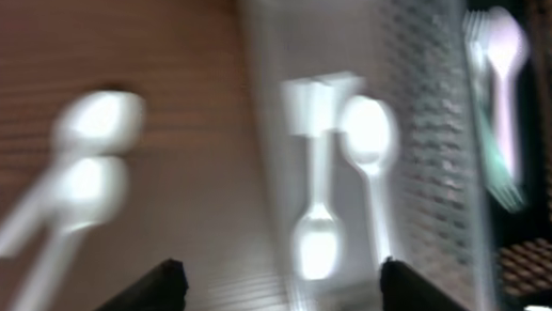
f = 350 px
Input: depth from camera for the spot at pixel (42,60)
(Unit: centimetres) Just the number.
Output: 26.4
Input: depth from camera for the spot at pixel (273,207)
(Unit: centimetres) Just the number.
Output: 29.7
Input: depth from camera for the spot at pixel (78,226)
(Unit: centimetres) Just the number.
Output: 26.9
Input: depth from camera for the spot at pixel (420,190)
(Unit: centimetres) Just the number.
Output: 27.8
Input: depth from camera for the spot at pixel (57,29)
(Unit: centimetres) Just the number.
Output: 26.3
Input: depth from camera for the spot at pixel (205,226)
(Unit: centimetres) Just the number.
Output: 29.1
